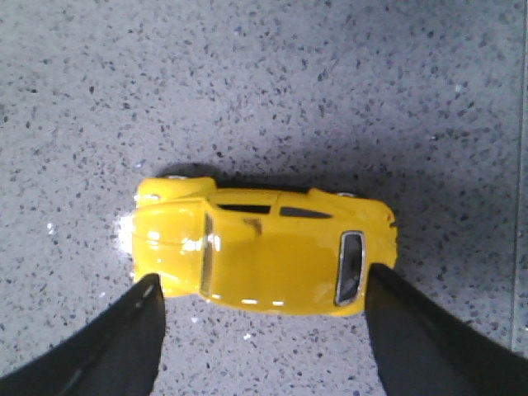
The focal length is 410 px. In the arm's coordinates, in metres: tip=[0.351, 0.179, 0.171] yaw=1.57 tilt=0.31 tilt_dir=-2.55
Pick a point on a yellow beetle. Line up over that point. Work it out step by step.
Yellow beetle: pixel (253, 249)
Where the gripper would land: (281, 277)
Error right in the image ≈ -0.009 m
Error up in the image ≈ 0.010 m
Image right, in the arm's axes = (cos(yaw), sin(yaw)) = (cos(1.57), sin(1.57)) = (0.001, 1.000)
Image up, in the arm's axes = (-sin(yaw), cos(yaw)) = (-1.000, 0.001)
Move = error right * image right + error up * image up = -0.009 * (0.001, 1.000) + 0.010 * (-1.000, 0.001) = (-0.010, -0.009) m
Target = tip + move = (0.351, 0.179) + (-0.010, -0.009) = (0.341, 0.170) m
Length of the move = sqrt((-0.010)^2 + (-0.009)^2) = 0.013 m
Lined up already (within 0.02 m)? 0.013 < 0.02, so yes
